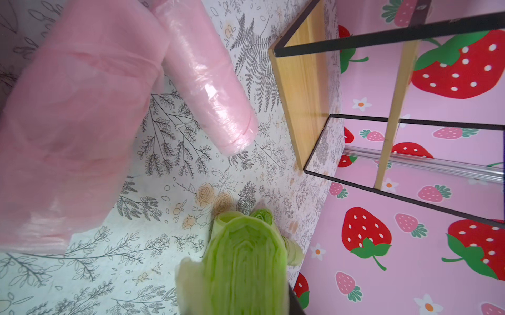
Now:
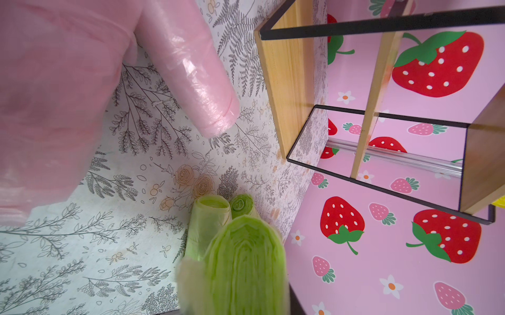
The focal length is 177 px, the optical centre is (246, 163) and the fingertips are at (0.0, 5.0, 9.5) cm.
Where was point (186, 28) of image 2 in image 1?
[208, 56]
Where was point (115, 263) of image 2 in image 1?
[140, 284]
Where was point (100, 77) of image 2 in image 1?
[133, 109]
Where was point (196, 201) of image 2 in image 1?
[216, 218]
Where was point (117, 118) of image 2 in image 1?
[145, 143]
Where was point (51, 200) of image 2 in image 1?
[88, 227]
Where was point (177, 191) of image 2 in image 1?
[198, 209]
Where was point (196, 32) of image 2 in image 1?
[217, 58]
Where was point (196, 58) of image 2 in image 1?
[217, 82]
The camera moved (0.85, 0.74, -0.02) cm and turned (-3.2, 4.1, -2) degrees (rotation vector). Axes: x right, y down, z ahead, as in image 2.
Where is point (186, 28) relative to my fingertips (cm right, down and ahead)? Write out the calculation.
Same point in image 1: (208, 56)
Lens distortion: small
With the camera's turn undone = (208, 56) rotated by (3.2, -4.1, 2) degrees = (197, 38)
Disparity in x = 197 - 186 = 11 px
Pixels from centre = 197 - 246 = -49 px
Depth = (focal length * move right - pixels from centre * move ahead) / disparity = (177 * 0.85 - (-49) * (-0.02)) / 11 = (150.45 - 0.98) / 11 = 149.47 / 11 = 13.6 cm
Right of the camera ≈ -4.6 cm
Down from the camera ≈ -9.8 cm
From the fingertips = (right, down, depth) - fingertips = (-4.6, -9.8, 13.6) - (0.0, 5.0, 9.5) = (-4.6, -14.8, 4.1) cm
Would the fingertips close on that exact spot? no
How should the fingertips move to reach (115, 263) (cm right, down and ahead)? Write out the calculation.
Same point in image 1: (140, 284)
Lens distortion: small
With the camera's turn undone = (140, 284) rotated by (3.2, -4.1, 2) degrees = (122, 271)
Disparity in y = 271 - 263 = 8 px, too small to triangulate
Depth by eye ≈ 18.7 cm
Right of the camera ≈ -13.9 cm
Down from the camera ≈ 10.0 cm
From the fingertips = (right, down, depth) - fingertips = (-13.9, 10.0, 18.7) - (0.0, 5.0, 9.5) = (-13.9, 5.0, 9.2) cm
Would the fingertips close on that exact spot? no
